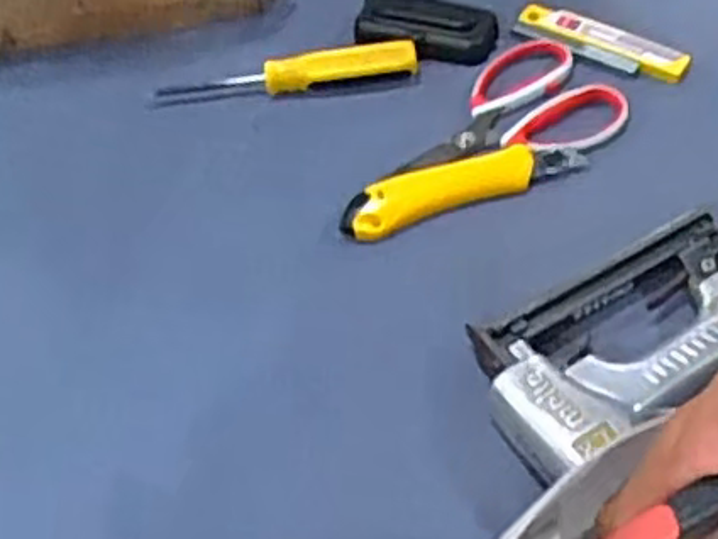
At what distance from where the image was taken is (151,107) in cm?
78.4

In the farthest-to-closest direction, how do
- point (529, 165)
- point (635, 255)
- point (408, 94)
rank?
point (408, 94)
point (529, 165)
point (635, 255)

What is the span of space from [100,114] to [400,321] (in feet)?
0.989

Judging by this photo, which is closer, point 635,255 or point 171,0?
point 635,255

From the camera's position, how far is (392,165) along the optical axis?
2.382 ft

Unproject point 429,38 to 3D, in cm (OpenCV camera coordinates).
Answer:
(5.4, -17.7, 78.0)

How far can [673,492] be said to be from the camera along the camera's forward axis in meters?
0.291

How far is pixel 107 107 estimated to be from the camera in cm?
79.0

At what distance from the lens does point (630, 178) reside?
0.699 metres

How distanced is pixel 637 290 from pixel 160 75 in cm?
40.4

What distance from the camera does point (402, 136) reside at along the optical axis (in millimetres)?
740

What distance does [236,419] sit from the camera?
622mm

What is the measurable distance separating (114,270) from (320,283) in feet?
0.484

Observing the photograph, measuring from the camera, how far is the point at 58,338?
68.2 cm

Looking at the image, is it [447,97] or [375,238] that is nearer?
[375,238]

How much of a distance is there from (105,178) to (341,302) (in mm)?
215

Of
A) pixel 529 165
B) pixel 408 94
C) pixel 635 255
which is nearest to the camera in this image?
pixel 635 255

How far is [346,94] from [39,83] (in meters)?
0.246

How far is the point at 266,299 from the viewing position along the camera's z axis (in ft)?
2.223

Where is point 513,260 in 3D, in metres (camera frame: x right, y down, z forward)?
(0.103, -0.006, 0.673)

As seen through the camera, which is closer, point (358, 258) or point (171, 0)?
point (358, 258)

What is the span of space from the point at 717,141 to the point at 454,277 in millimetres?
222

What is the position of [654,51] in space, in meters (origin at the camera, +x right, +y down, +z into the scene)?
(0.221, -0.163, 0.754)
